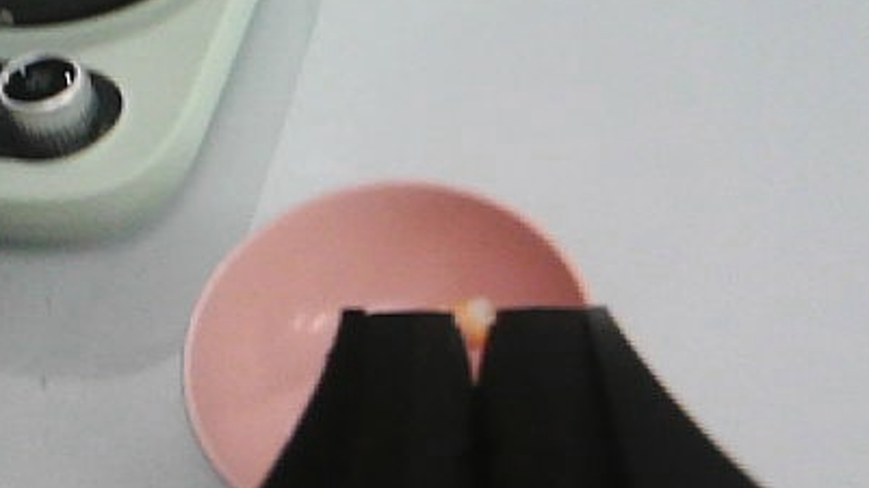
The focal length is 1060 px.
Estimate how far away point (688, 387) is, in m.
0.403
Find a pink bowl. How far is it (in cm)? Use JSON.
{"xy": [278, 335], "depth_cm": 38.4}
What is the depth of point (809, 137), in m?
0.489
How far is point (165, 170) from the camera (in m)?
0.411
